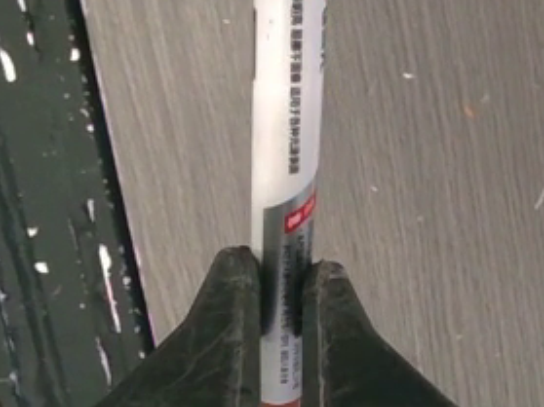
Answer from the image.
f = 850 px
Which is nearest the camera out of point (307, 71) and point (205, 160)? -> Point (307, 71).
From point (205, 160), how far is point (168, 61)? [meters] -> 0.045 m.
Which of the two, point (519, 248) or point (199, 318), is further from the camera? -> Point (519, 248).
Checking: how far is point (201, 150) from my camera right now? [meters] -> 0.360 m.
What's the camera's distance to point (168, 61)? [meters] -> 0.352 m.
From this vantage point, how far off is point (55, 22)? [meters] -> 0.352 m.
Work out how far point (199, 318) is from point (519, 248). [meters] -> 0.273 m.
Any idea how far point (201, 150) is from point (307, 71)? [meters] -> 0.247 m.
